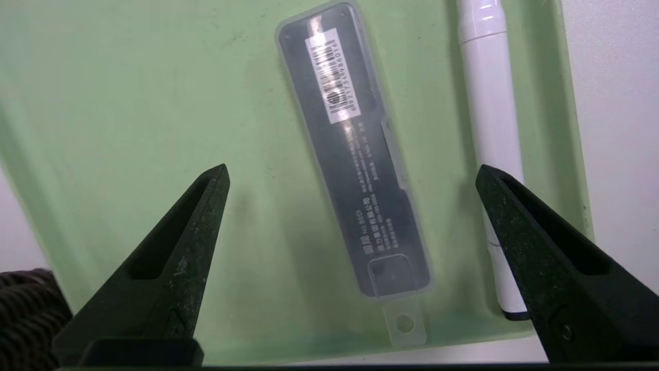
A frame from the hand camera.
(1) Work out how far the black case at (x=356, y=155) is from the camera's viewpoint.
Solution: 13.3 cm
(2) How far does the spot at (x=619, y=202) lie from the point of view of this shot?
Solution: 13.3 cm
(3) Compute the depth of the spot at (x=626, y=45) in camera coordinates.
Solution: 12.1 cm
